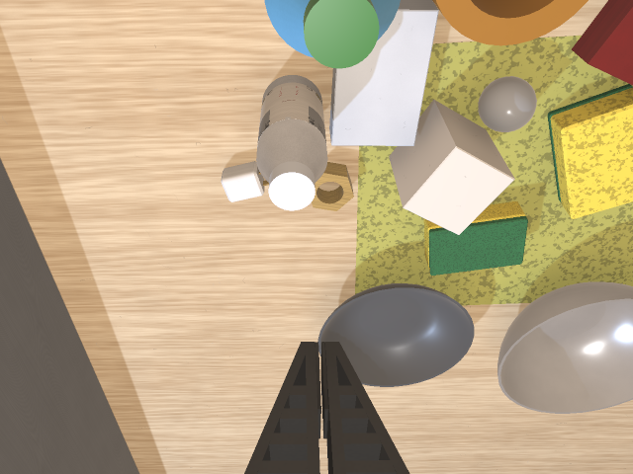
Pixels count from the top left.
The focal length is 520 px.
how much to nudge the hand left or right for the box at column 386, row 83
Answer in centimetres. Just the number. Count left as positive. -6
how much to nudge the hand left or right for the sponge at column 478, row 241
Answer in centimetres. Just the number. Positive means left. -17
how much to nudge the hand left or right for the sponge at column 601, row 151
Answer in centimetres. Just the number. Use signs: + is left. -24
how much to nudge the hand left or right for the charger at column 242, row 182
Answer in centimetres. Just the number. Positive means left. 5
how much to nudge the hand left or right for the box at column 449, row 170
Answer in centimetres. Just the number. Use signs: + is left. -11
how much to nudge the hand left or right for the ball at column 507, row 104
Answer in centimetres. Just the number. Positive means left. -15
